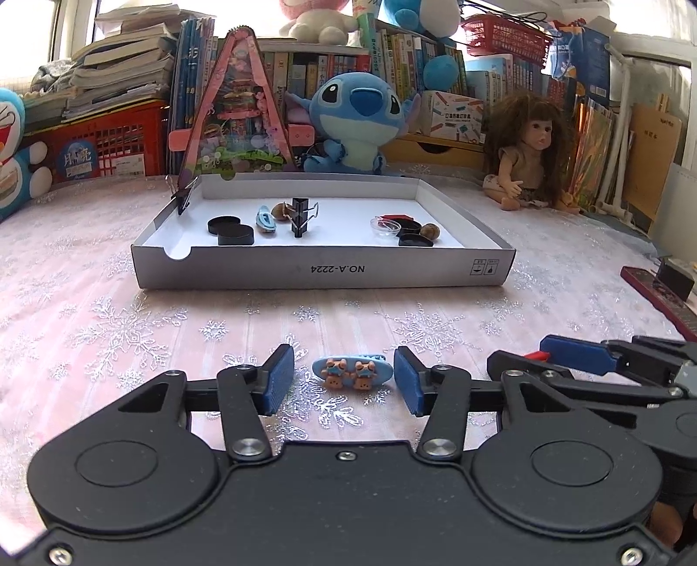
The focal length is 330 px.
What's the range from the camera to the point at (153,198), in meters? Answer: 0.377 meters
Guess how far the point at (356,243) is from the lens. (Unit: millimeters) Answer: 304 millimeters
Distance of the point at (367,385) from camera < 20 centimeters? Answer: yep
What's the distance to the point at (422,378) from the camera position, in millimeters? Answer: 103 millimeters
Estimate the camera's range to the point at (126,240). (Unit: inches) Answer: 10.6 inches
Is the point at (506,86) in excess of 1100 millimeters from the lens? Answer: nope
